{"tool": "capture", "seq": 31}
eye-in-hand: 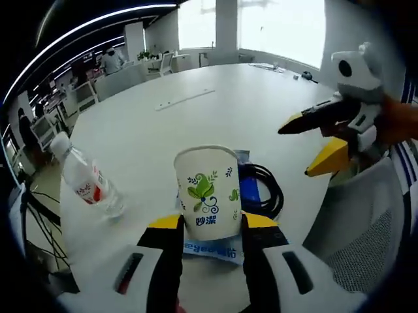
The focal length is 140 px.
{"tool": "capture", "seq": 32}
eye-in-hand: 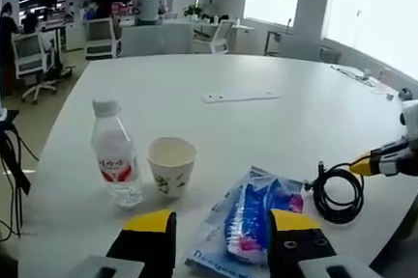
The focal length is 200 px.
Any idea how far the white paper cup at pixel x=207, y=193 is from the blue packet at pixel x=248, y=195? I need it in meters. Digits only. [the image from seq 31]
0.129

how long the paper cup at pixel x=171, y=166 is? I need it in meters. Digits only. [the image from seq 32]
0.093

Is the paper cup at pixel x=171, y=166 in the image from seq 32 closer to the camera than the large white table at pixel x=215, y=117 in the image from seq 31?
yep

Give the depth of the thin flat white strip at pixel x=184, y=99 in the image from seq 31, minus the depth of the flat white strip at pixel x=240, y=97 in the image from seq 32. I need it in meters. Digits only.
-0.140

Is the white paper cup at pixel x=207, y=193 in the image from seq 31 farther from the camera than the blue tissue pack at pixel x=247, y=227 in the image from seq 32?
nope

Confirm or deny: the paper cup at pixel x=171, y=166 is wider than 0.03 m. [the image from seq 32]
yep

